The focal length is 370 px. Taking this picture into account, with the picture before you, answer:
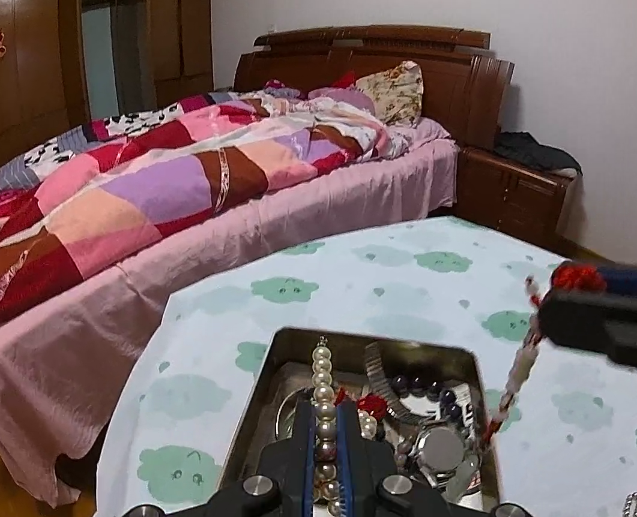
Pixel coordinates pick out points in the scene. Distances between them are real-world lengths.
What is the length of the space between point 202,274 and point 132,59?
304.7cm

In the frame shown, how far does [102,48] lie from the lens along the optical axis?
280.5 centimetres

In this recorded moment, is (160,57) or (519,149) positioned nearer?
(519,149)

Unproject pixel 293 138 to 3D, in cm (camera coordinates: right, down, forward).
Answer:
(-8.3, -40.3, 119.1)

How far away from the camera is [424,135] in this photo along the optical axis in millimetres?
1588

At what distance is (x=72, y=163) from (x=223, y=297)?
874mm

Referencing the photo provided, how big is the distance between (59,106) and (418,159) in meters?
2.697

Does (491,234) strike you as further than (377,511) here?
Yes

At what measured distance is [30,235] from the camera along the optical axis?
2.195 feet

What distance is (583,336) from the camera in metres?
0.083

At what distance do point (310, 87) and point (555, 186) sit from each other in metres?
1.514

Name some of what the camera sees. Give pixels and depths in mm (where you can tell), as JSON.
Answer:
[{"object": "red knot", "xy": [577, 277], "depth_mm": 89}, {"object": "watch", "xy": [439, 453], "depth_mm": 191}, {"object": "pearl necklace", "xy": [322, 378]}, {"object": "metal tin", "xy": [258, 396]}]

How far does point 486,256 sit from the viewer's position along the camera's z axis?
16.84 inches

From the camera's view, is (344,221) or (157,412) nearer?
(157,412)

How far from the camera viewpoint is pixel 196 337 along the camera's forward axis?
1.013 feet

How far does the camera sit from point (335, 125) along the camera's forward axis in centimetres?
137.1

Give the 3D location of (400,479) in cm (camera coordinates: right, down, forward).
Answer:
(1.9, 4.9, 7.1)

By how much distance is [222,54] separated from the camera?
9.841ft
